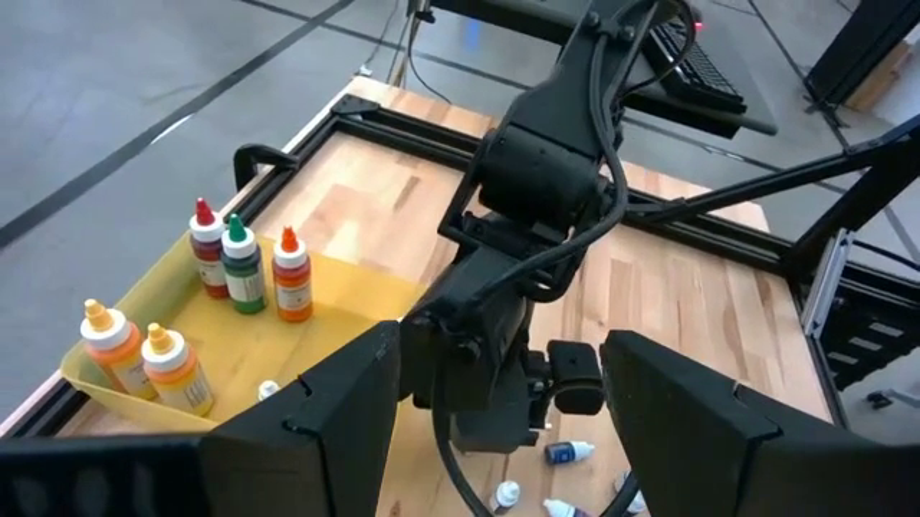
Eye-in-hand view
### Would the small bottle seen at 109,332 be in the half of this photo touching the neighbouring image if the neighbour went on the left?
Yes.

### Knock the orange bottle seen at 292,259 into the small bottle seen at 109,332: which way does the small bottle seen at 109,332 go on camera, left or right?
Left.

